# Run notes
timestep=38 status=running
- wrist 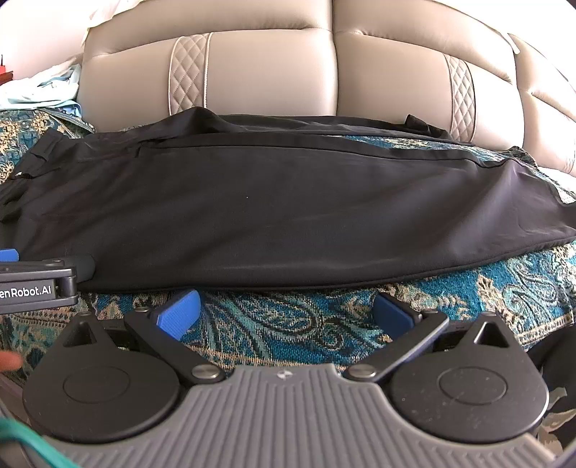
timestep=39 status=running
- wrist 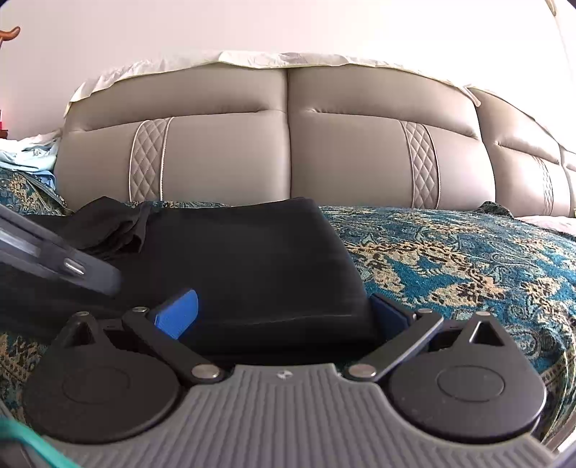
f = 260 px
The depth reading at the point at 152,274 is 17cm.
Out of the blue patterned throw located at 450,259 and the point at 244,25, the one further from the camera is the point at 244,25.
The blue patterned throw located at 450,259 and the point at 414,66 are 82cm apart.
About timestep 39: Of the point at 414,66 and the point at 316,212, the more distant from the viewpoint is the point at 414,66.
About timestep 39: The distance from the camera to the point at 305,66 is 64cm.
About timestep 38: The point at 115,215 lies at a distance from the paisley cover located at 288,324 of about 17cm.
